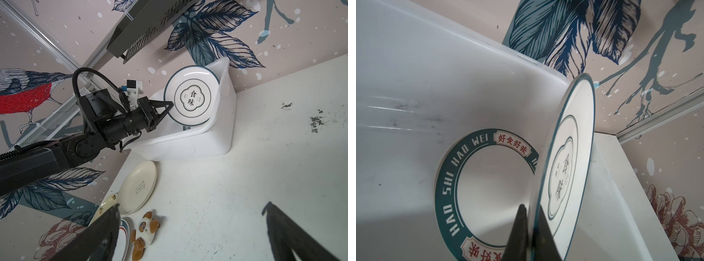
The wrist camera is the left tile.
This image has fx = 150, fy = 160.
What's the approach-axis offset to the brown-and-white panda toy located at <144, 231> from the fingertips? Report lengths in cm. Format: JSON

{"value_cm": 17.1}

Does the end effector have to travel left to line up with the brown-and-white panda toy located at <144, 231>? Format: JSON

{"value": true}

